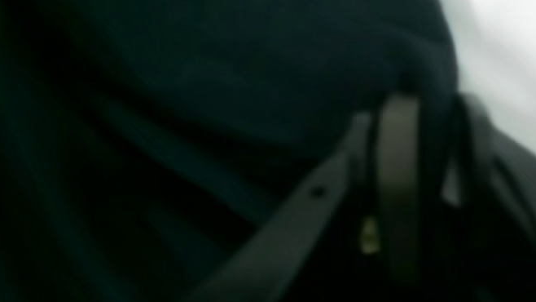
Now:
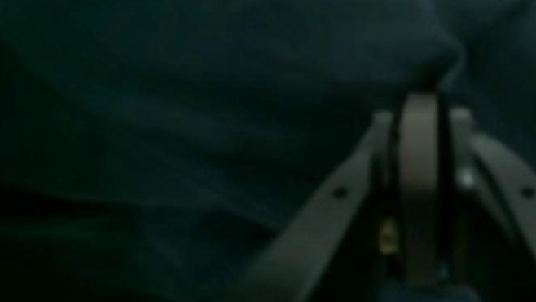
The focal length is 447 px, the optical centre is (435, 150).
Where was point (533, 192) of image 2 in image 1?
on the gripper
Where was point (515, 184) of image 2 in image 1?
on the gripper
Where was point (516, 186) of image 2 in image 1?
on the gripper
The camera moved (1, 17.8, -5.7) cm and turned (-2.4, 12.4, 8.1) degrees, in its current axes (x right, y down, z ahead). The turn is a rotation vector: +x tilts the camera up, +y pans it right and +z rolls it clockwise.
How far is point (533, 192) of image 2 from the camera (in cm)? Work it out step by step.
Match in image 1: it moves with the camera, so can't triangulate
Estimated depth ≈ 8.4 cm
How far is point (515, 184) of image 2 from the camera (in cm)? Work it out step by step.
Match in image 1: it moves with the camera, so can't triangulate
Estimated depth ≈ 8.5 cm
